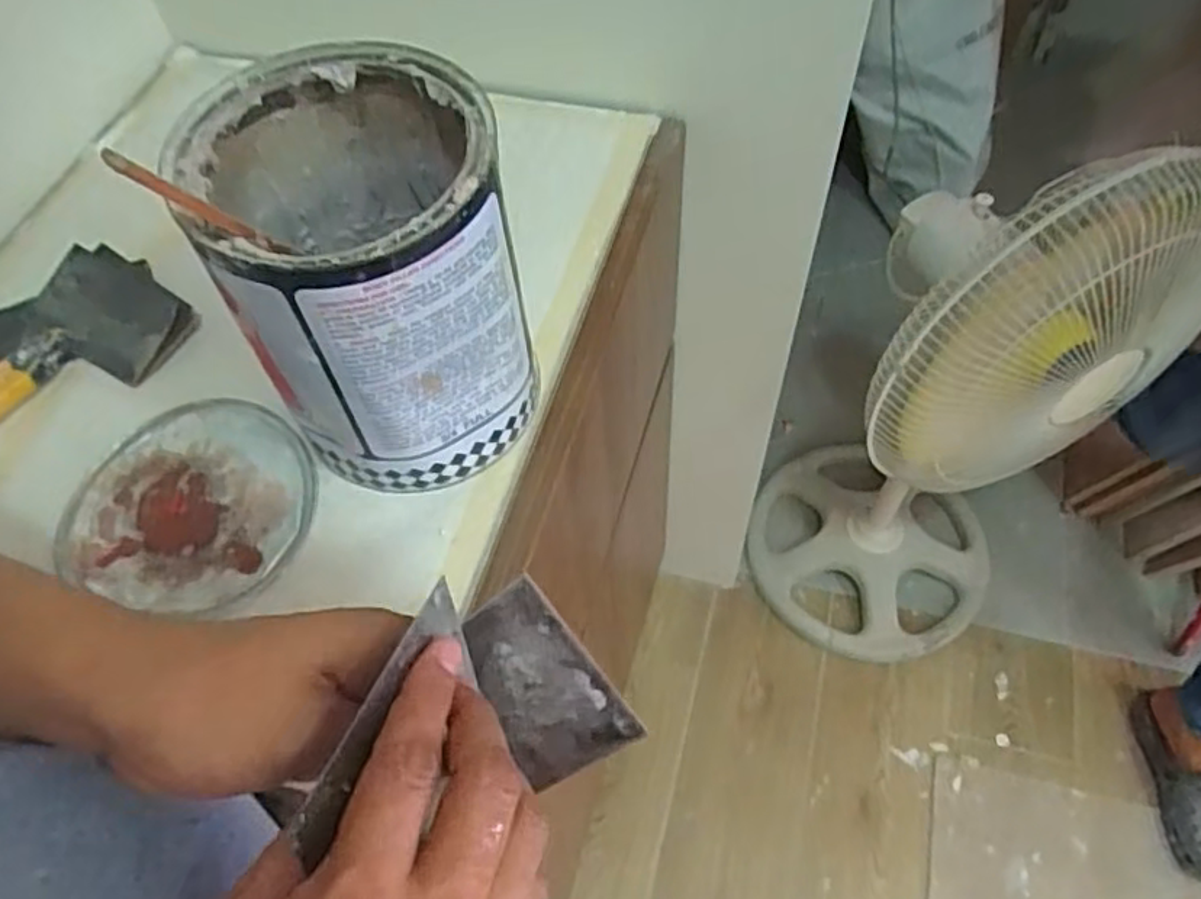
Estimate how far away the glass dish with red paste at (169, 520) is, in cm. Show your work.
Endpoints: (61, 517), (314, 517)
True size ≈ 15.8 cm
Apparent size = 314 − 61 = 253 px
Focal length ≈ 840 px
Distance from the camera = focal length × true size / apparent size = 840 × 15.8 / 253 = 52.5 cm
